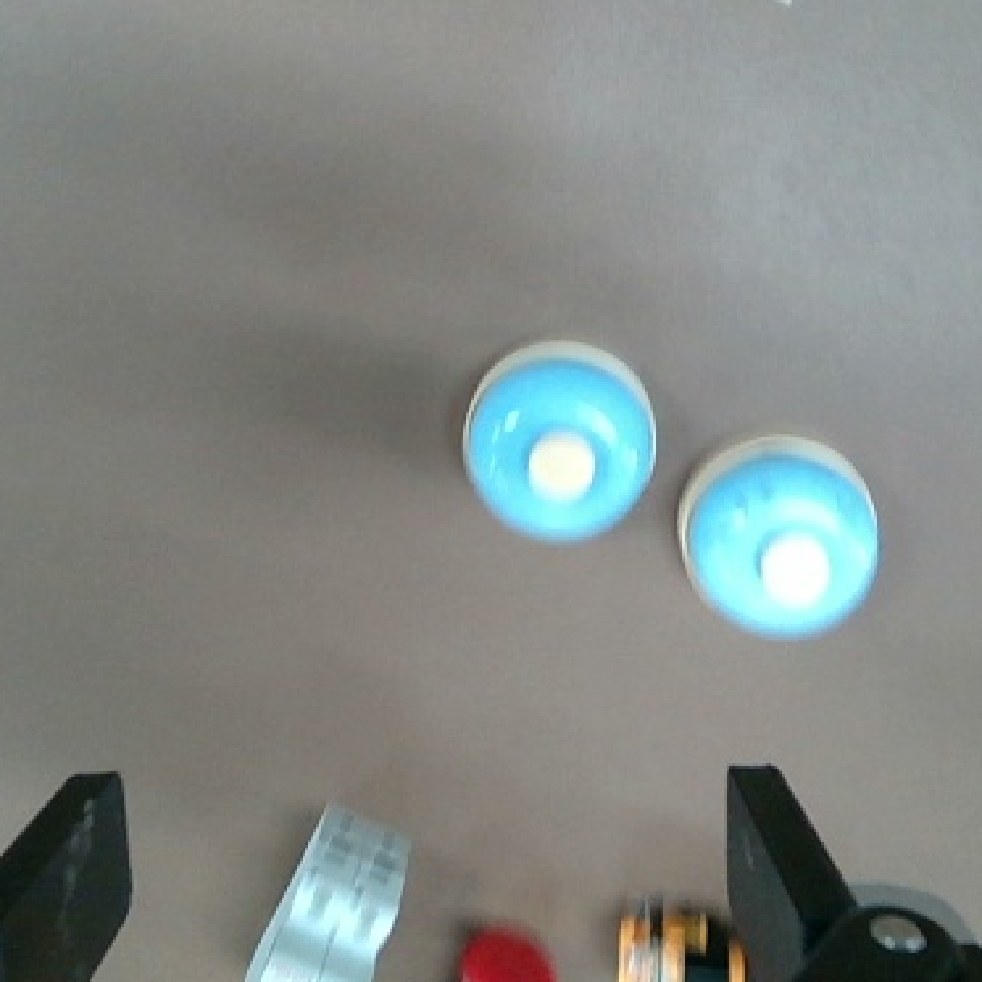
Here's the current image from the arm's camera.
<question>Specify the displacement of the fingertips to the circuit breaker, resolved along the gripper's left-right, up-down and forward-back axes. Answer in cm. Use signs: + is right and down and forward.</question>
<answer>-4.4, 13.5, 16.8</answer>
